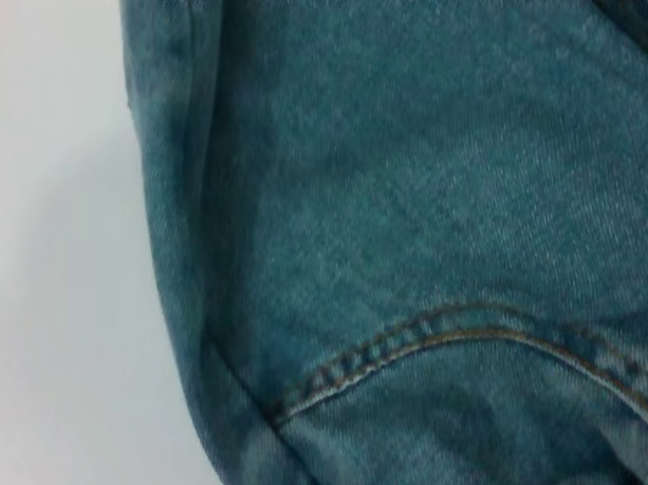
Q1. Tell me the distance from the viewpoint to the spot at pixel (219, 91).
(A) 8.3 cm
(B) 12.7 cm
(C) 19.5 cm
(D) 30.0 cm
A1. D

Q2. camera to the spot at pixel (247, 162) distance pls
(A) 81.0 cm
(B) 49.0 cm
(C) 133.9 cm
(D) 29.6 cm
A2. D

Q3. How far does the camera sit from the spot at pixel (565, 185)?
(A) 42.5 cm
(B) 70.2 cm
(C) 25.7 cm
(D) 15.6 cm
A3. C

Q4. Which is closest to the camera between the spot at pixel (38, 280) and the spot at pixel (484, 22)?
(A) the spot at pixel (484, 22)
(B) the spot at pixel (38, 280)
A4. A

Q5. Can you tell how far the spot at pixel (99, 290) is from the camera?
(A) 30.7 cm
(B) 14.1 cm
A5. A

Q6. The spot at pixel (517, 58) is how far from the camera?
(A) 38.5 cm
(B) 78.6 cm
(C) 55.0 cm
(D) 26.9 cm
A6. D

